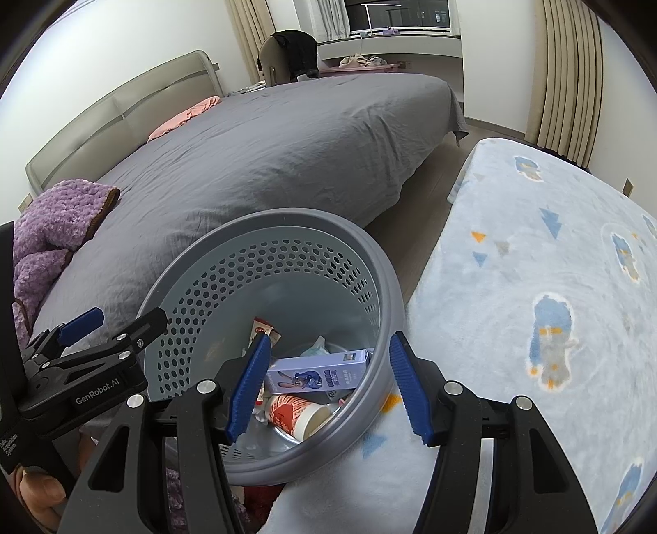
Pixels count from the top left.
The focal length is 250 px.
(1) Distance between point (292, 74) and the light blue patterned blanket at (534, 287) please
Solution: 2172 millimeters
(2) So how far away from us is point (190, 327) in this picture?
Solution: 280 millimeters
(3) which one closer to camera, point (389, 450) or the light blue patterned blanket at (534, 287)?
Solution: Point (389, 450)
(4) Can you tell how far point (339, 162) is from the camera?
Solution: 463 millimeters
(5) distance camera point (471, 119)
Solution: 1435 millimeters
